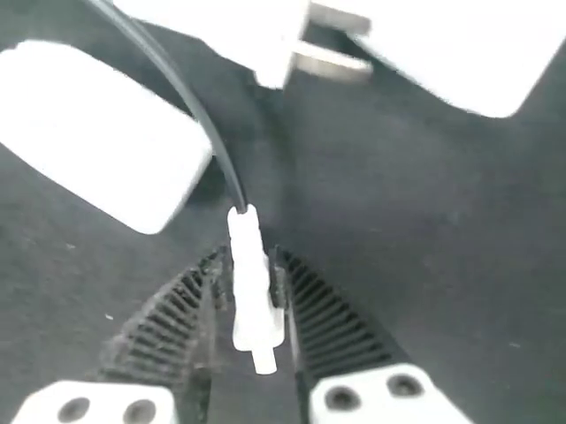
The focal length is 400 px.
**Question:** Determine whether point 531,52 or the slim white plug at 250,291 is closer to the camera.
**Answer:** Should be point 531,52.

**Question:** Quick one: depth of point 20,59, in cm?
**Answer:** That's 9.7cm.

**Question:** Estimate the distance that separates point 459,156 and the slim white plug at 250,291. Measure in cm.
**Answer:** Around 7.6cm.

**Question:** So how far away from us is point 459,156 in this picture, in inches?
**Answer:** I'd say 4.9in.

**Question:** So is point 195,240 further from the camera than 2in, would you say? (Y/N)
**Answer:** Y

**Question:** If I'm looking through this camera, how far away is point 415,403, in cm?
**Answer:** I'd say 7.2cm.

